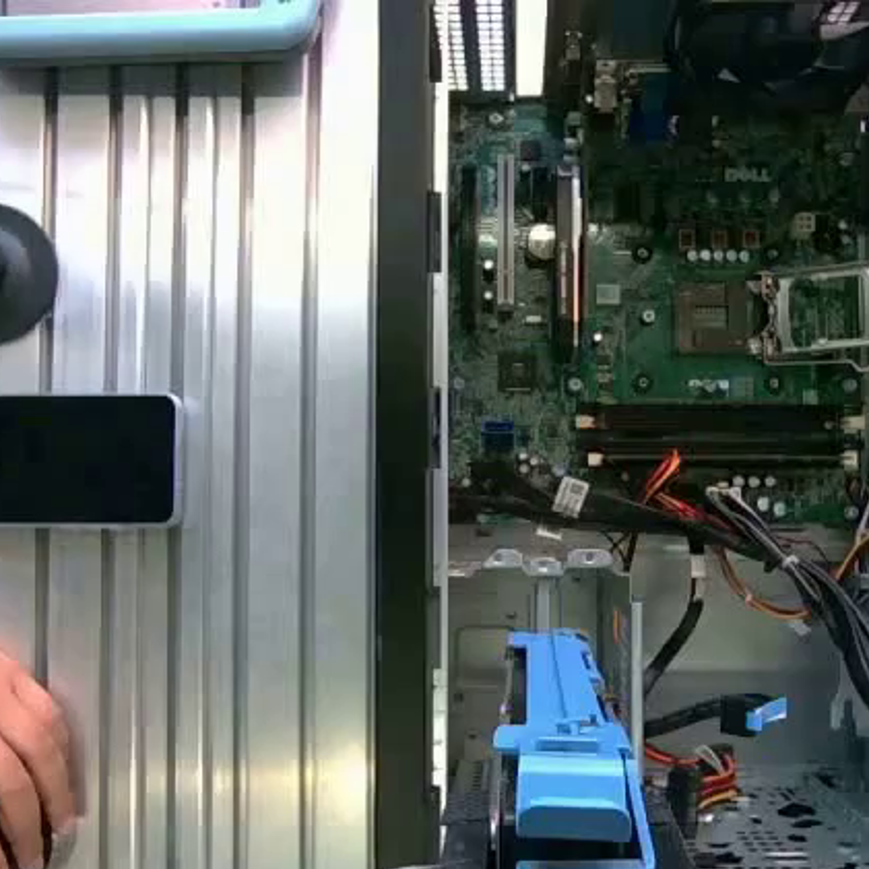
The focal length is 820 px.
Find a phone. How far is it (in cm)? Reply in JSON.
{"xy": [40, 457], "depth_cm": 47.6}
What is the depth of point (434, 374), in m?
0.314
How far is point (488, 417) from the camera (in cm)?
46.6
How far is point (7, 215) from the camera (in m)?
0.483
